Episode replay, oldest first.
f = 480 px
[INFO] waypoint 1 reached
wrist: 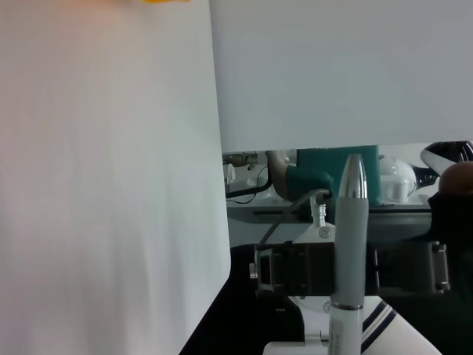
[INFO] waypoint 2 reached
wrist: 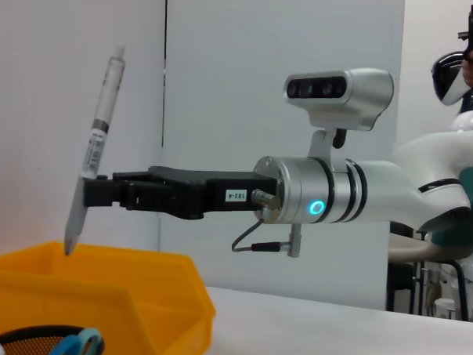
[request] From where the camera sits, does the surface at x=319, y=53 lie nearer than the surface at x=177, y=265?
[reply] No
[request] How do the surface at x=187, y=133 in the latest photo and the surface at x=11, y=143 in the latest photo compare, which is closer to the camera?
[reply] The surface at x=11, y=143 in the latest photo
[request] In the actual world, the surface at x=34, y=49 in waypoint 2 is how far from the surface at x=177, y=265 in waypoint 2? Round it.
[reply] Approx. 29 centimeters
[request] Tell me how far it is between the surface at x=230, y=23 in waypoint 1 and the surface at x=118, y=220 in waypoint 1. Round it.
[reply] Approx. 44 centimeters
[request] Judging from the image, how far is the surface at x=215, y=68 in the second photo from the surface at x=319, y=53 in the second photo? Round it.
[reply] Approx. 18 centimeters
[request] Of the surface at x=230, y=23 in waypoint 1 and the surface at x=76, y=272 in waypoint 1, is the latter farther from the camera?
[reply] No
